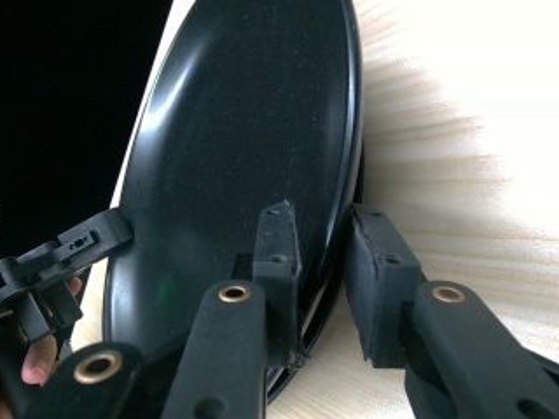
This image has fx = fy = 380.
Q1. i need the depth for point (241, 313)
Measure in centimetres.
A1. 6.5 centimetres.

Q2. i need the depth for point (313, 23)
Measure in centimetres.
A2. 16.2 centimetres.

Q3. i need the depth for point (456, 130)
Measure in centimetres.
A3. 13.8 centimetres.

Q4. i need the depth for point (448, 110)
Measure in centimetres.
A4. 14.3 centimetres.

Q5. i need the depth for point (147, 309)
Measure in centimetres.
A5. 22.1 centimetres.

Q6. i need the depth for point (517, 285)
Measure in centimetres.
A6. 11.0 centimetres.

